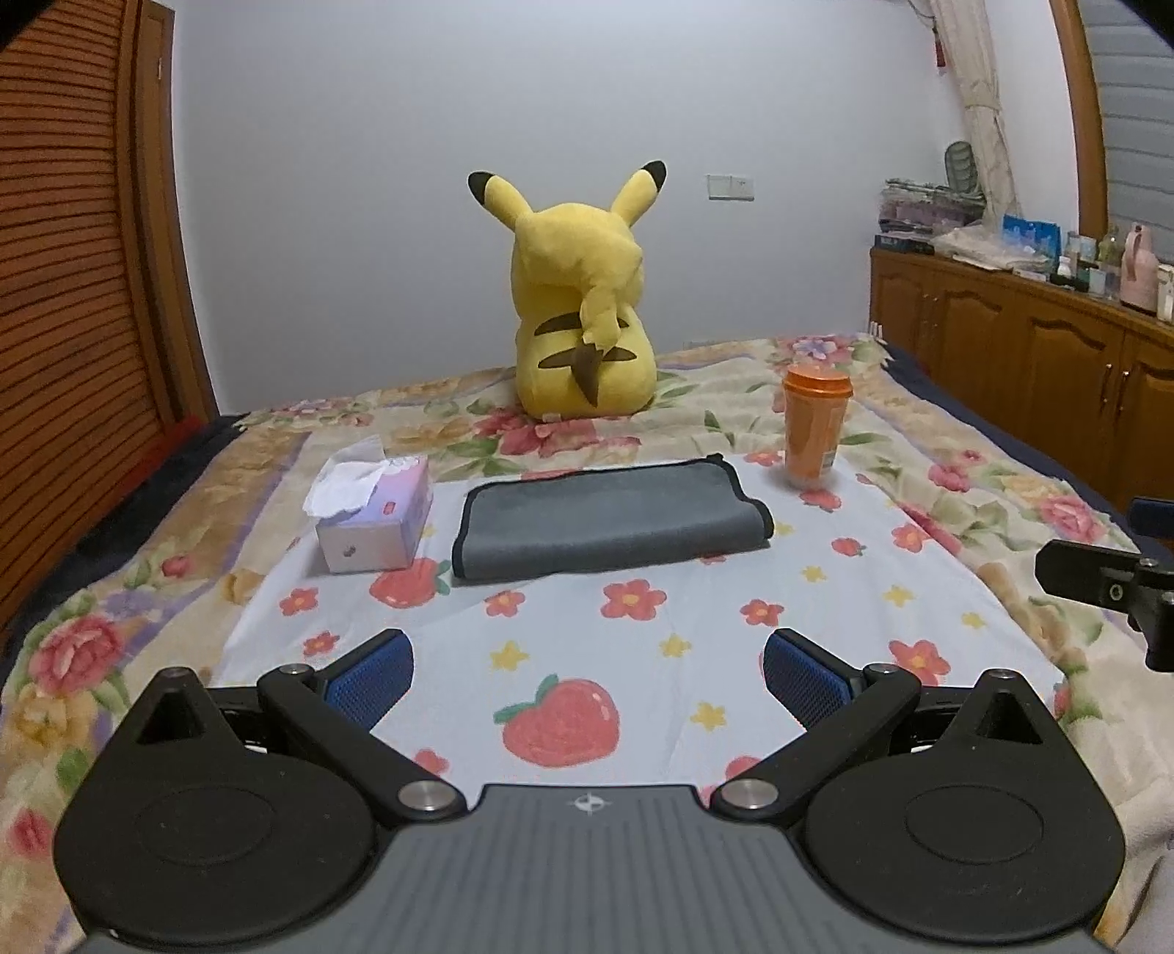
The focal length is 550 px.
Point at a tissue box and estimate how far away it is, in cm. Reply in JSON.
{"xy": [381, 534], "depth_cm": 48.9}
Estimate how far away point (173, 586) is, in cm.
48.1
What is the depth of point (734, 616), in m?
0.427
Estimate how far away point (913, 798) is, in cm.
5.2
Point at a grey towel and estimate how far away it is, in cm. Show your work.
Location: (588, 521)
Edge pixels: (457, 538), (757, 500)
Size in pixels = √((757 - 457)² + (538 - 500)²) = 302 px
Real size ≈ 29.9 cm
Depth = focal length · real size / size in pixels = 550 · 29.9 / 302 = 54.5 cm
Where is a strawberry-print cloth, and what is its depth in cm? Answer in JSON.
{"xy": [625, 677], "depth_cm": 37.6}
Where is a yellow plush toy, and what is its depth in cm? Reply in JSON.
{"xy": [577, 269], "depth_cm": 75.8}
